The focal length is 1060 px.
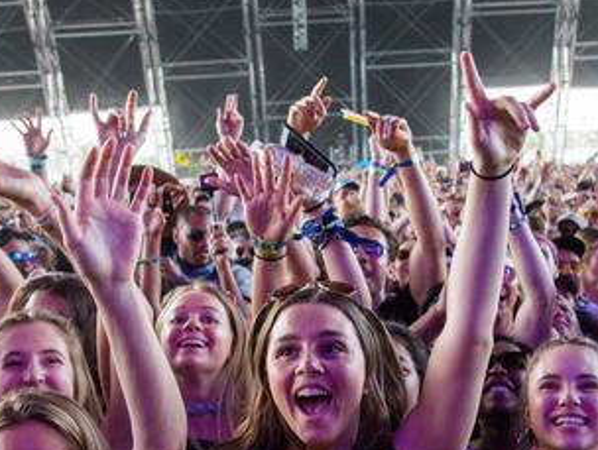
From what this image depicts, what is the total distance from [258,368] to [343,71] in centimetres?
1817

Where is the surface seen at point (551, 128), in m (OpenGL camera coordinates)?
(5.04, 1.91, -21.70)

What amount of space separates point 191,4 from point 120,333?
1811 centimetres

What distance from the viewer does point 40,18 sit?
63.2ft

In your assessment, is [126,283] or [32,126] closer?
[126,283]

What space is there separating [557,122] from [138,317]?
19974 mm

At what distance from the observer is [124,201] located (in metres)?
2.47

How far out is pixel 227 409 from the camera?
3.31 meters

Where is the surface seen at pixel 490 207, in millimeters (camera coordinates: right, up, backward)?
(449, 40, -2527)

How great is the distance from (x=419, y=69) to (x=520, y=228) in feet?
56.0

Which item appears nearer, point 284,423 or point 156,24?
point 284,423

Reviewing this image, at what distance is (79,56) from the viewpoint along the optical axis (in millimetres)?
20193

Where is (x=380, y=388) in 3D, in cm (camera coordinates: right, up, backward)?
(20, -40, -258)

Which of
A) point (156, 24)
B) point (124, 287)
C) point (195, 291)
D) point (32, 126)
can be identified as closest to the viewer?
point (124, 287)

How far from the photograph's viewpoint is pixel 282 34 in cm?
2008

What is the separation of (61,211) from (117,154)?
0.33 meters

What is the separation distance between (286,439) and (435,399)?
374 millimetres

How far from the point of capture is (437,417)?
2.43 metres

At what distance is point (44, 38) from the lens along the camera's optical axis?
19.5 m

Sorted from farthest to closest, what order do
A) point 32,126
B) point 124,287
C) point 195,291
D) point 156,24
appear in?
1. point 156,24
2. point 32,126
3. point 195,291
4. point 124,287

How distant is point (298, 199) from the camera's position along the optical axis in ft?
10.8

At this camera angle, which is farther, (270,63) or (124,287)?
(270,63)

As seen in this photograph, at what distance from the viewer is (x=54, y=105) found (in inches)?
790
